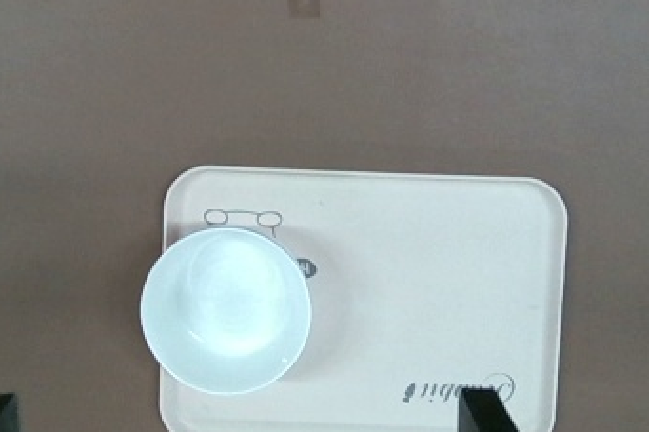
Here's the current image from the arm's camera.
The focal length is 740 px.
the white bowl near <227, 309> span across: 12 cm
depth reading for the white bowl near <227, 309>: 56 cm
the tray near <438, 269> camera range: 57 cm
